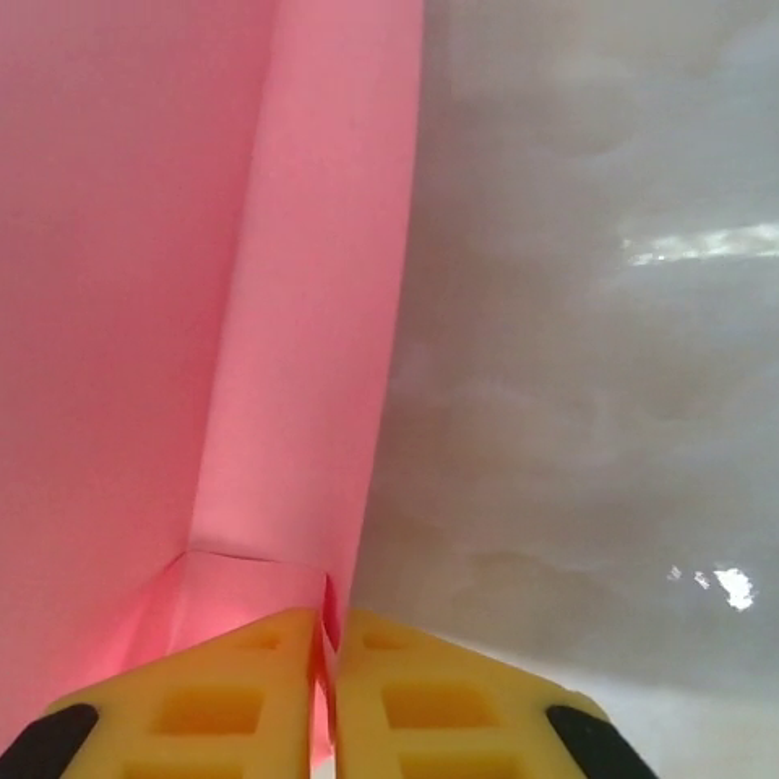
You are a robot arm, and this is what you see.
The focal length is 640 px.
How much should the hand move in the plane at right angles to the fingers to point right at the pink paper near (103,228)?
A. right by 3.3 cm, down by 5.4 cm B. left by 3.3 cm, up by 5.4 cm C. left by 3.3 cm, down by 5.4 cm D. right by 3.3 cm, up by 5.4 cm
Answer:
B
